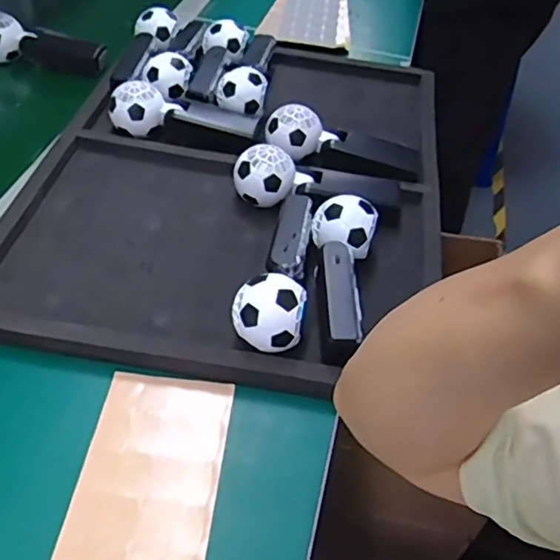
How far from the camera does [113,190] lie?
615 millimetres

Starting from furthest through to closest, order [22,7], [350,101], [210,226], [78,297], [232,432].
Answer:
[22,7]
[350,101]
[210,226]
[78,297]
[232,432]

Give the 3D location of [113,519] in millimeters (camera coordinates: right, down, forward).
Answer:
(-117, 169, 415)

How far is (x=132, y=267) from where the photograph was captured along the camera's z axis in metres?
0.55

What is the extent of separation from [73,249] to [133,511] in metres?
0.25

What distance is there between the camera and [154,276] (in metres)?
0.55

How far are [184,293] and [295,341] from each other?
0.399ft

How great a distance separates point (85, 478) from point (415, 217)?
412 mm

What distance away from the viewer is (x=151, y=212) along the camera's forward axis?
60.8 cm

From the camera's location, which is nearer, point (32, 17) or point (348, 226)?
point (348, 226)

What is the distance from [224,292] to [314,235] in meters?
0.10

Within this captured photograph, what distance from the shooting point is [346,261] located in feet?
1.71

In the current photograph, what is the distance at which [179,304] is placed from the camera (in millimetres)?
529

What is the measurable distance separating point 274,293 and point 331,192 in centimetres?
18.0

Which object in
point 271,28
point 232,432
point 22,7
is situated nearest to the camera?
point 232,432

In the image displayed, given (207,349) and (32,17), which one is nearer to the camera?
(207,349)

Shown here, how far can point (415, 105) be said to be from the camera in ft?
2.56

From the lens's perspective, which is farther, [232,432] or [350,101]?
[350,101]

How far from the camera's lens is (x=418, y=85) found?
0.83 metres

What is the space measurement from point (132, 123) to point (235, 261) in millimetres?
223

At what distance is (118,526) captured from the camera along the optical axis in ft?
1.35

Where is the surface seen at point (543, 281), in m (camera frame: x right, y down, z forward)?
(0.062, 0.000, 0.139)

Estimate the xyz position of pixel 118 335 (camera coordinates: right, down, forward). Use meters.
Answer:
(-0.135, 0.046, 0.492)
